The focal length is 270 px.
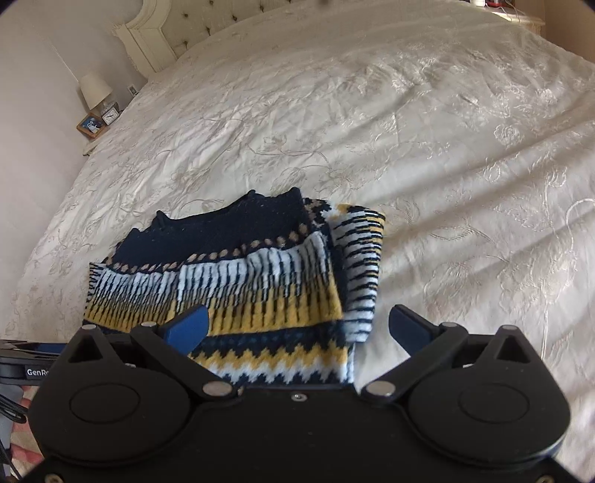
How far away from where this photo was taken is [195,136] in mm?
577

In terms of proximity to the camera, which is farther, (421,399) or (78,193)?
(78,193)

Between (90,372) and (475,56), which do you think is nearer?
(90,372)

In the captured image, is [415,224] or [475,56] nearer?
[415,224]

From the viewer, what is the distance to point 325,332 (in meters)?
0.221

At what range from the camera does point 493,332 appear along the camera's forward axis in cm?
17.6

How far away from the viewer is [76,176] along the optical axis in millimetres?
1365

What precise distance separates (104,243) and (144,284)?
230mm

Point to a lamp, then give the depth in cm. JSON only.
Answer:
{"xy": [95, 88], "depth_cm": 125.6}

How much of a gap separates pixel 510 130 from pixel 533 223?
7.60 inches

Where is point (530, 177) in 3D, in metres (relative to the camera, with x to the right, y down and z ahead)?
(0.245, -0.069, 0.214)

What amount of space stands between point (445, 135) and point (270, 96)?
1.342 feet

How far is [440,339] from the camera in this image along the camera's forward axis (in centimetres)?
7.8

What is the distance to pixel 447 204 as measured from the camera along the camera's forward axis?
0.849 ft

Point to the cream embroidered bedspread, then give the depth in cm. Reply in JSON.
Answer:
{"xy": [427, 148], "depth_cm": 32.3}

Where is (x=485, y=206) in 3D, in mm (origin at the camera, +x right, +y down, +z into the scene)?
(184, -36, 231)

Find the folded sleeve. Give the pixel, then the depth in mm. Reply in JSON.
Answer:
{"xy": [359, 268], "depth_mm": 247}

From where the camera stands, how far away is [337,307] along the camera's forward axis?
0.731 feet

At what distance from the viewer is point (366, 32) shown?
66.8cm

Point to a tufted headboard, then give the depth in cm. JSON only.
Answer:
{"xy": [163, 40], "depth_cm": 117.5}

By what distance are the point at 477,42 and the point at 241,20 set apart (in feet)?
3.807
